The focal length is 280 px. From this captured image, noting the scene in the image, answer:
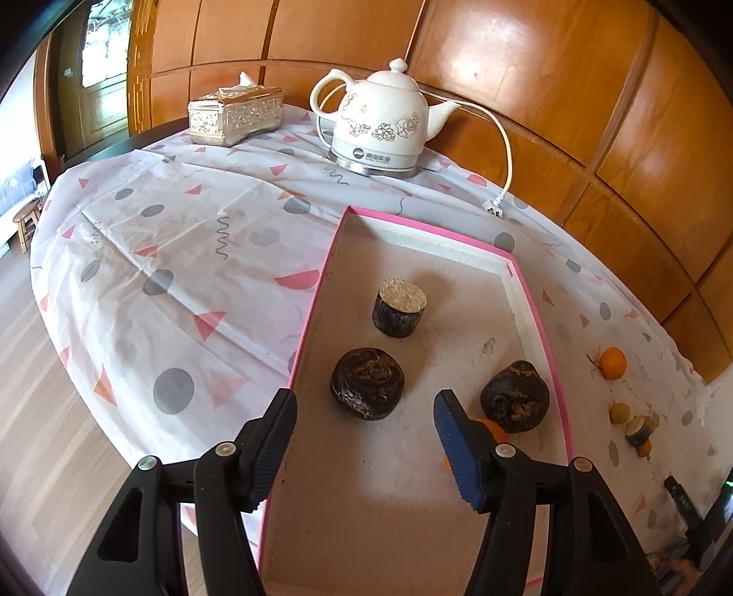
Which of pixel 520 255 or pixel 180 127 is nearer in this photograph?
pixel 520 255

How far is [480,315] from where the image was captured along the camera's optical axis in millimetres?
236

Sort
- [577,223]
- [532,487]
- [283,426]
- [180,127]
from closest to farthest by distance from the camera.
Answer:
[532,487]
[283,426]
[577,223]
[180,127]

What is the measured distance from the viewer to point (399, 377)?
156mm

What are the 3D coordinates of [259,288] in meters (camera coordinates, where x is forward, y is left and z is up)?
(0.204, 0.080, 0.024)

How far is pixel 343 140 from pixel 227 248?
259 millimetres

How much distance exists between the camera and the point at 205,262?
0.209 m

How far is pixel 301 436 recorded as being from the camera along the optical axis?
14.3cm

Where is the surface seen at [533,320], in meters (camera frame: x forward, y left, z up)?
(0.217, -0.149, -0.001)

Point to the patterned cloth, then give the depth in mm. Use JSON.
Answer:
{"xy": [183, 257], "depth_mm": 207}

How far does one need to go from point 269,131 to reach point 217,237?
14.56 inches

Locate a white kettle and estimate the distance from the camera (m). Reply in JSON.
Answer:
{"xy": [383, 126], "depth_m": 0.323}

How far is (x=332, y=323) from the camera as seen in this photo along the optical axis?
0.196m

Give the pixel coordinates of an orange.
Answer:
(613, 363)

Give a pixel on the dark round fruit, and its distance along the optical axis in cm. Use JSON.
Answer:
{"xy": [368, 383], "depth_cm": 14.6}

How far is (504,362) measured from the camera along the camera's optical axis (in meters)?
0.208

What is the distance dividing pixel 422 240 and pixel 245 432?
0.783ft

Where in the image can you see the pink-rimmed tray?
(541,317)

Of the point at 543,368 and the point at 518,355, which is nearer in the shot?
the point at 543,368

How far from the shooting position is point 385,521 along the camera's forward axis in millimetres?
122

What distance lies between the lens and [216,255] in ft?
0.713

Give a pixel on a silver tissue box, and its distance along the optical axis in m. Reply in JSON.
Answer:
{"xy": [236, 115], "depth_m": 0.355}

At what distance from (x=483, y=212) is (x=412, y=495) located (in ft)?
1.082
